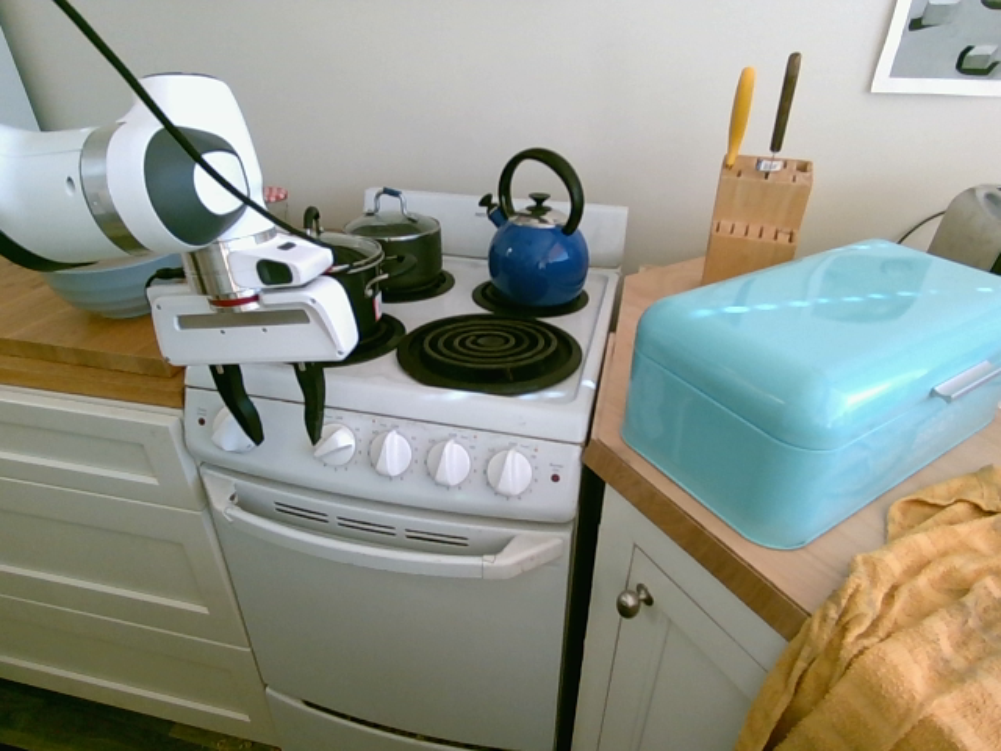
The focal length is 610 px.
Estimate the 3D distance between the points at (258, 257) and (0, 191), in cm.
17.5
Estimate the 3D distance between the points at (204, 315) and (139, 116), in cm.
19.8
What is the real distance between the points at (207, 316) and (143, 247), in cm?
14.1
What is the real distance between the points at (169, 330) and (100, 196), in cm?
20.2
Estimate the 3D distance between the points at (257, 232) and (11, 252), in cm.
17.5
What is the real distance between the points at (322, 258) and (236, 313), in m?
0.101
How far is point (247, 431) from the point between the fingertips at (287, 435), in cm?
4.0
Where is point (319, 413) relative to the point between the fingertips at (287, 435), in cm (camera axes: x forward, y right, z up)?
-2.7, 4.3, 2.5
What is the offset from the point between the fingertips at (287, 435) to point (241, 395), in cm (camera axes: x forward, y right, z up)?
-1.6, -4.2, 4.4
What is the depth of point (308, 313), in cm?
56.7
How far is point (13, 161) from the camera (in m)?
0.423
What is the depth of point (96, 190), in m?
0.418
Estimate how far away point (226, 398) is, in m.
0.631
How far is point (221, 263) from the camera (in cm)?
53.1
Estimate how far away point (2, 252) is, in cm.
44.8
